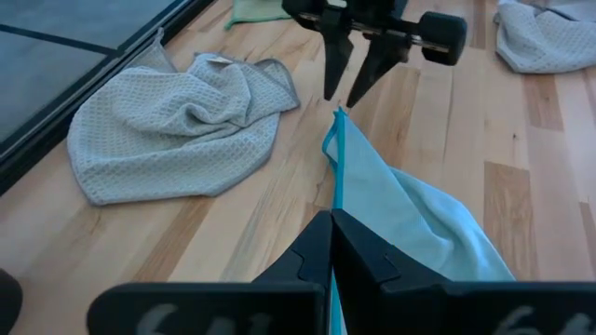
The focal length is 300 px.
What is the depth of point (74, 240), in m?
0.29
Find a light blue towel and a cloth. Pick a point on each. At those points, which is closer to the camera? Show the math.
Light blue towel: pixel (414, 215), depth ≈ 28.5 cm
Cloth: pixel (172, 130), depth ≈ 33.9 cm
Comparison: 28.5 < 33.9
Answer: light blue towel
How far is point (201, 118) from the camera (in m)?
0.35
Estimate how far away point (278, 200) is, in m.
0.31
